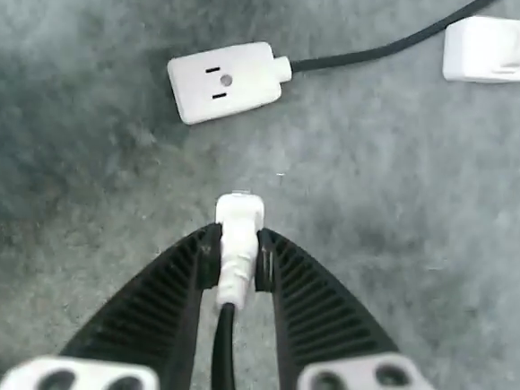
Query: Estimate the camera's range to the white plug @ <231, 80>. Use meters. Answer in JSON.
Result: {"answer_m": 0.189}
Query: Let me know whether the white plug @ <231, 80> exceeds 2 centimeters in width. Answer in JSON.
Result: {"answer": true}
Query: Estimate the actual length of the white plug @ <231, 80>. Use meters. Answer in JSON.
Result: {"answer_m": 0.057}
